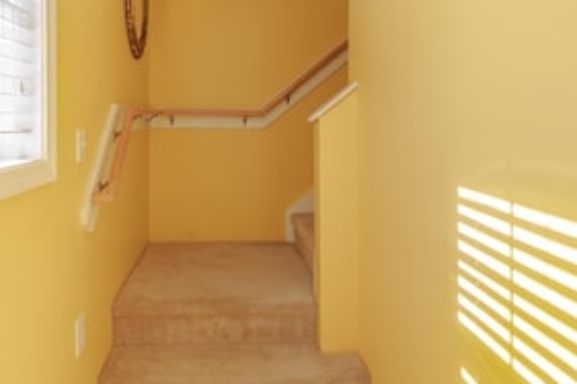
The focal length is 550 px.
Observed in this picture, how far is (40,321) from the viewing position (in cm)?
153

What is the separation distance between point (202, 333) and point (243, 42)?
1842 millimetres

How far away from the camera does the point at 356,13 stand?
7.99ft

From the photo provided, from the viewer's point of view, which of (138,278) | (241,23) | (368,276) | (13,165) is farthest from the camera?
(241,23)

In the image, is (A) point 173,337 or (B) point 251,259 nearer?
(A) point 173,337

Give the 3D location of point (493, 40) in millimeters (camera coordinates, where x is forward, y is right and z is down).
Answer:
(1225, 450, -343)

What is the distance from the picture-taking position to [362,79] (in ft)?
7.67

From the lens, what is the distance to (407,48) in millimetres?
1770

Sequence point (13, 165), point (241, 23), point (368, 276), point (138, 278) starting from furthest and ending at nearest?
point (241, 23) > point (138, 278) > point (368, 276) > point (13, 165)

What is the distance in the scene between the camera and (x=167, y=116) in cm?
347

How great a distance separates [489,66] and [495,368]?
66 centimetres

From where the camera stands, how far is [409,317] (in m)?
1.86

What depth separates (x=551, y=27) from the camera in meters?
1.02

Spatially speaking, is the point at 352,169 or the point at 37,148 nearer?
the point at 37,148

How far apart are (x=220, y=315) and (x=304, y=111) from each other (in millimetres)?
1541

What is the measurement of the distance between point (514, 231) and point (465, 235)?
233 mm

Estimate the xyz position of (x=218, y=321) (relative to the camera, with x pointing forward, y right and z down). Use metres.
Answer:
(2.58, -0.33, 0.57)

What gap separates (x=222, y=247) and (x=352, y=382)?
1.36 m

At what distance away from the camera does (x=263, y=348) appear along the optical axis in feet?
8.51

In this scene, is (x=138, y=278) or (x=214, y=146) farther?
(x=214, y=146)

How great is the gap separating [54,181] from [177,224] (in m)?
2.05

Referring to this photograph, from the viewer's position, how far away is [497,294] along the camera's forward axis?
4.21 feet

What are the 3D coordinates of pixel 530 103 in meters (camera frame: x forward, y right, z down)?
(1.10, 0.47, -0.18)
